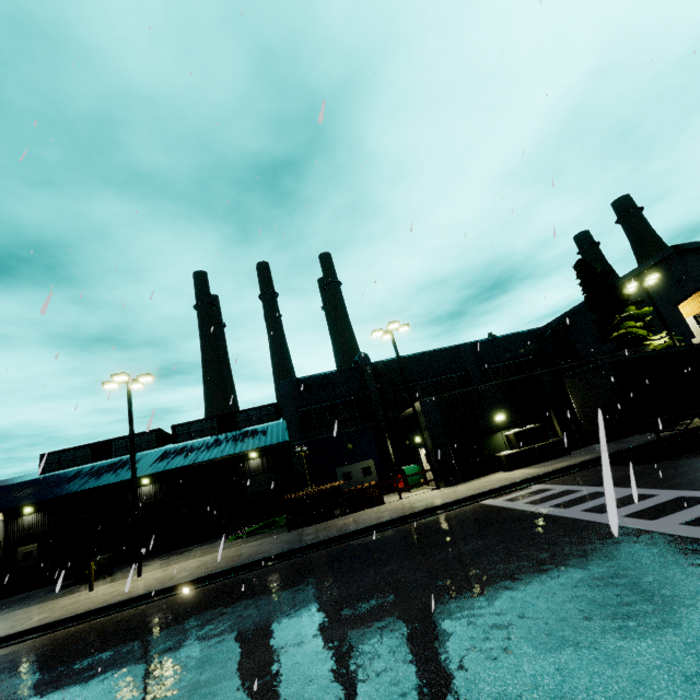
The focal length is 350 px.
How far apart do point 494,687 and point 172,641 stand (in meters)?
7.65

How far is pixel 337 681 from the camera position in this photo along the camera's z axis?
4.98 meters

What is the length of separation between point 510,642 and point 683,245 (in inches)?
1952

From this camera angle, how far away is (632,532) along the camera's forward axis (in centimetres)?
748

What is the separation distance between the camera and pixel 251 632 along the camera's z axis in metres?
7.47

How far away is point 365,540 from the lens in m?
13.1

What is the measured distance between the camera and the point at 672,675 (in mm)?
3611

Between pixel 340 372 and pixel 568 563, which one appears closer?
pixel 568 563

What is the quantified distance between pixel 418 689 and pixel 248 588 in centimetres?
818

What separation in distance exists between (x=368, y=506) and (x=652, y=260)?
43.4 meters

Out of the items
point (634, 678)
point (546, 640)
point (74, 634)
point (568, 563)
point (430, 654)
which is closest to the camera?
point (634, 678)

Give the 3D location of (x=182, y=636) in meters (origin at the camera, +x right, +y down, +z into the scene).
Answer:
(-3.99, 6.81, 8.33)

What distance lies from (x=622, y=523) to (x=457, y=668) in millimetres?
6068

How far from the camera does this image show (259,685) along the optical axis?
541cm

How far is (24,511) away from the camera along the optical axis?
2962 cm

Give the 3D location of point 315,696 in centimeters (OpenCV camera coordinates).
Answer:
(-47, 474, 479)

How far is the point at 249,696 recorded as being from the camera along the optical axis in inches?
204

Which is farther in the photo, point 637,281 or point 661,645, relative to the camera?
point 637,281

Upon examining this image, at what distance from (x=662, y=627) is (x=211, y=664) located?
7214 millimetres

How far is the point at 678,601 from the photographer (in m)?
4.78

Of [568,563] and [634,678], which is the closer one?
[634,678]

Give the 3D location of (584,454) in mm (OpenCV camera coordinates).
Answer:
(12286, 5470, 18328)

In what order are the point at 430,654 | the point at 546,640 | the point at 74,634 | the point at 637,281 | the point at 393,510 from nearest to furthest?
the point at 546,640 < the point at 430,654 < the point at 74,634 < the point at 393,510 < the point at 637,281
